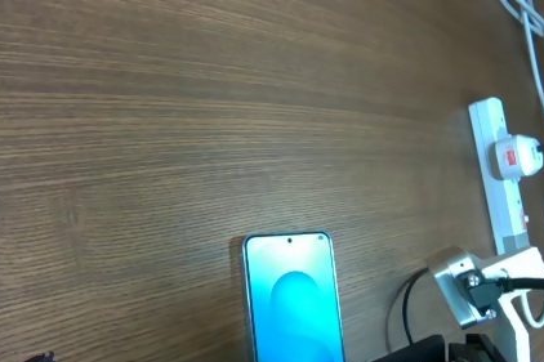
- Towing the white plug and the phone away from the lens together, is the phone the trailing one?
A: yes
B: no
- A: yes
- If the two objects were actually the same size, which would look smaller in the image, the phone or the white plug?
A: the phone
B: the white plug
- B: the white plug
- After swapping the white plug with the phone, is the white plug on the right or left side of the phone, as seen by the camera?
A: left
B: right
- A: left
- In a top-to-bottom list of what's in the photo, would the phone be placed after the white plug?
A: no
B: yes
- B: yes
- Cropping away the lower part of the picture bit by bit, which of the white plug or the phone is the last to remain?
A: the phone
B: the white plug
- B: the white plug
- If a divider were set up midway between the white plug and the phone, which compartment would the phone end up in, from the camera's view: right or left?
A: left
B: right
- A: left
